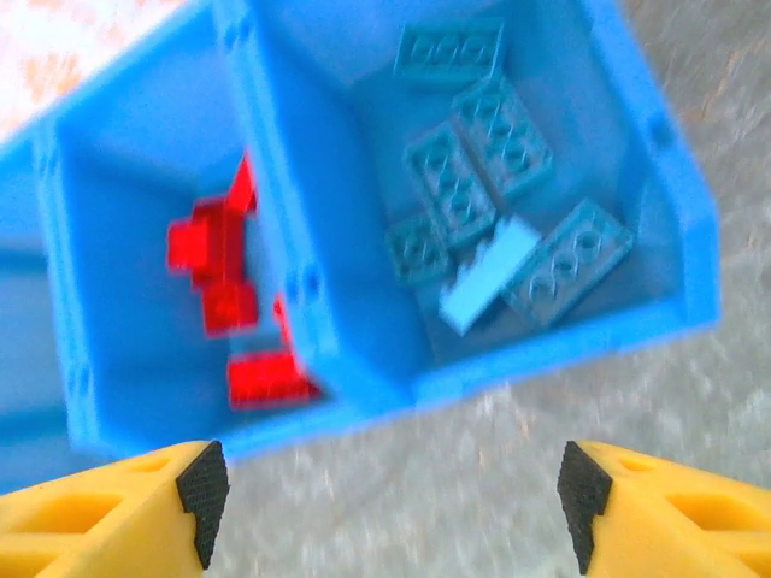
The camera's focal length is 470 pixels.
A point further along the ray from the chunky light blue brick at pixel (480,282) past the red lego at pixel (229,300) lies on which side of the red lego at pixel (229,300), left or right?
[a] left [b] right
Answer: [a] left
Are both of these false from the camera's view: 'the red lego at pixel (229,300) is right of the gripper' and 'the gripper is left of the red lego at pixel (229,300)'?
[a] no [b] yes
Answer: [b] yes
